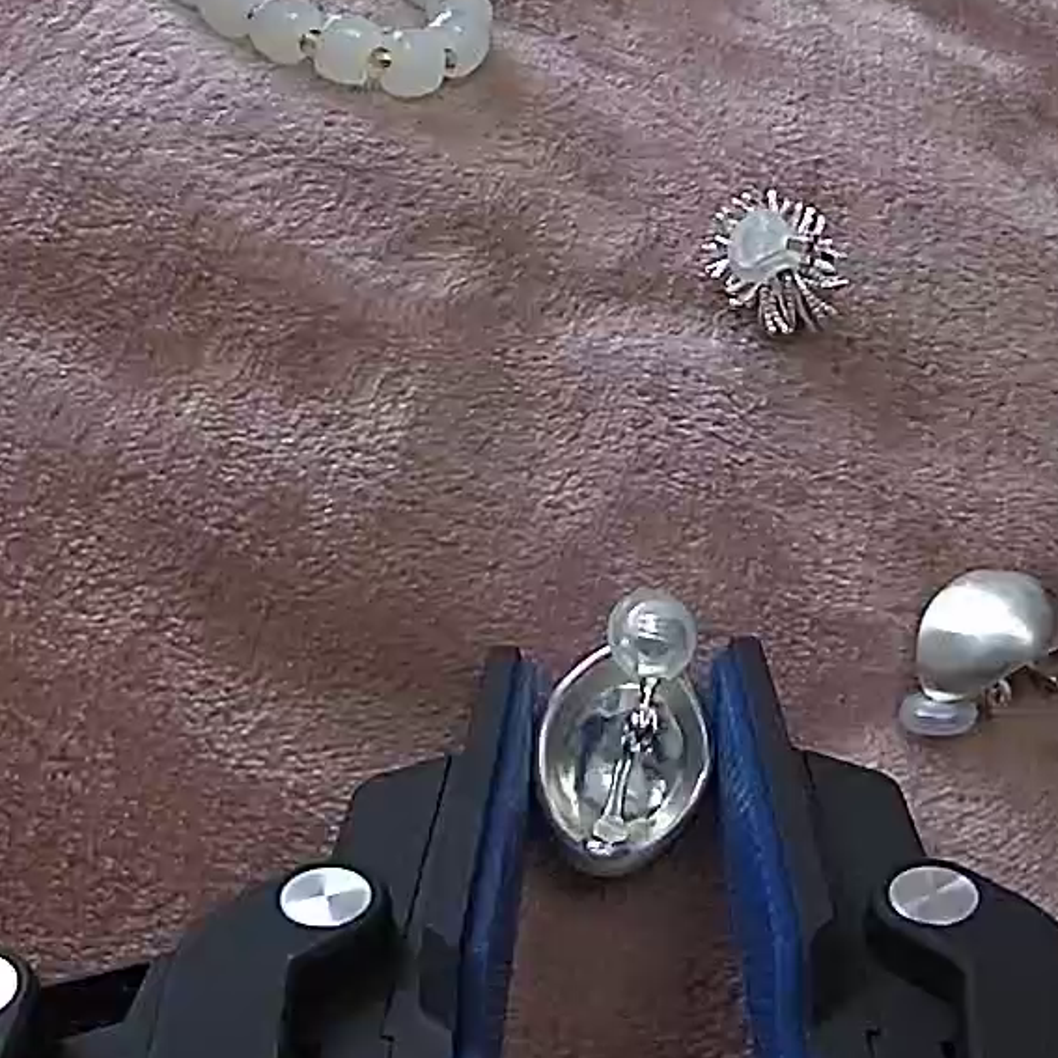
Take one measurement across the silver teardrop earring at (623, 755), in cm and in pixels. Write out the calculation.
Real size ≈ 2.7 cm
Edge pixels: (608, 619), (636, 872)
Apparent size = √((636 - 608)² + (872 - 619)²) = 255 px
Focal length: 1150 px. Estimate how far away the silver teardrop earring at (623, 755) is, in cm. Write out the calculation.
Depth = focal length · real size / apparent size = 1150 · 2.7 / 255 = 12.2 cm
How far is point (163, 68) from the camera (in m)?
0.154
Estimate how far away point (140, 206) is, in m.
0.140
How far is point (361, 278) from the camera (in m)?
0.145
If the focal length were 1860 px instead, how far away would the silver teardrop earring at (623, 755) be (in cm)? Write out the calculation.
Depth = focal length · real size / apparent size = 1860 · 2.7 / 255 = 19.7 cm
